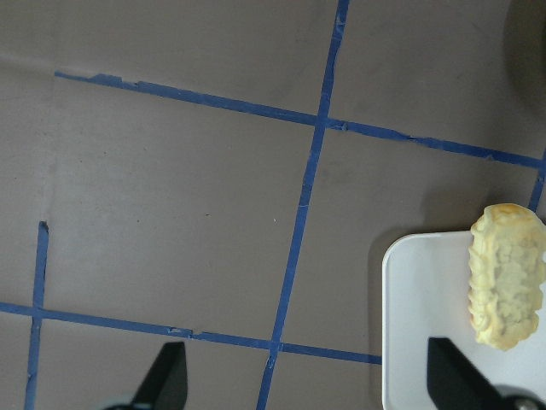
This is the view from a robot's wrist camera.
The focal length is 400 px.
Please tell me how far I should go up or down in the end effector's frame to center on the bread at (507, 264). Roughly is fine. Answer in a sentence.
In the tool frame, the vertical correction needed to align with the bread at (507, 264) is 2 centimeters down.
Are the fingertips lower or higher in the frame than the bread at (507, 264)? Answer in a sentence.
The fingertips are lower in the frame.
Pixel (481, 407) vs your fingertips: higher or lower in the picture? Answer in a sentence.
Pixel (481, 407) is lower in the picture.
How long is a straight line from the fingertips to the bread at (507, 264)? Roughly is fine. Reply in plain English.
Straight-line range from the fingertips to the bread at (507, 264): 29 centimeters.
